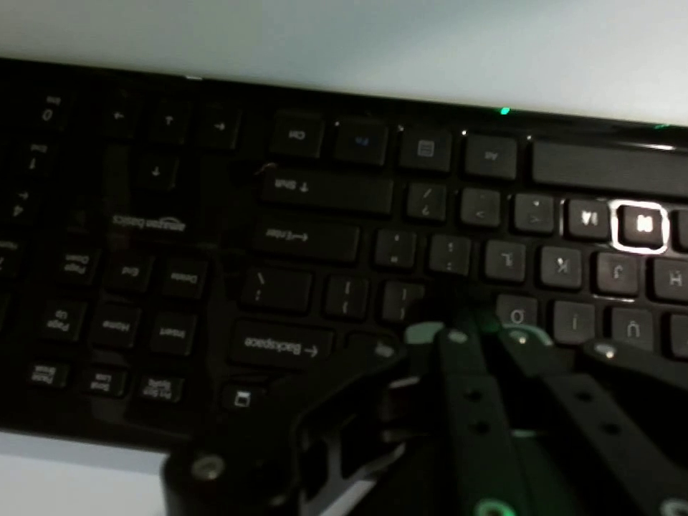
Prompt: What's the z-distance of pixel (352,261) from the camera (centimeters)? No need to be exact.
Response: 18

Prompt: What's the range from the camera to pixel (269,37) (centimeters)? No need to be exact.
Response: 22

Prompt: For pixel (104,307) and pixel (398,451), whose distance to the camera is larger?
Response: pixel (104,307)

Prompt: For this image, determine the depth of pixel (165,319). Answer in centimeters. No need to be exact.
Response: 18

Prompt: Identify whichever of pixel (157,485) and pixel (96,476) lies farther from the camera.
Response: pixel (96,476)

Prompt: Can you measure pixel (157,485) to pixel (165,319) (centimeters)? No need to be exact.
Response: 10

